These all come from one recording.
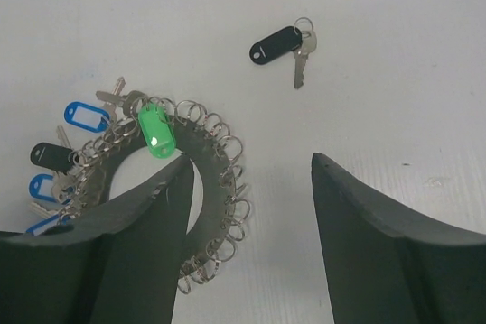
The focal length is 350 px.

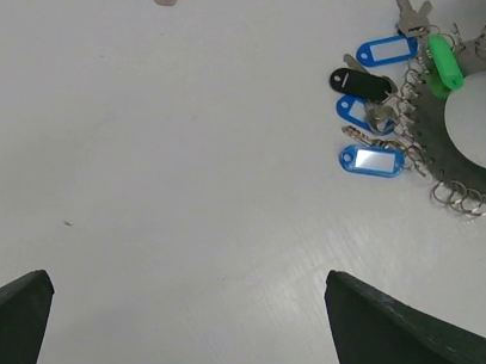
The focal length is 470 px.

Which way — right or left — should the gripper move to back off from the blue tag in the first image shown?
right

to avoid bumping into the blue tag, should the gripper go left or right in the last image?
left

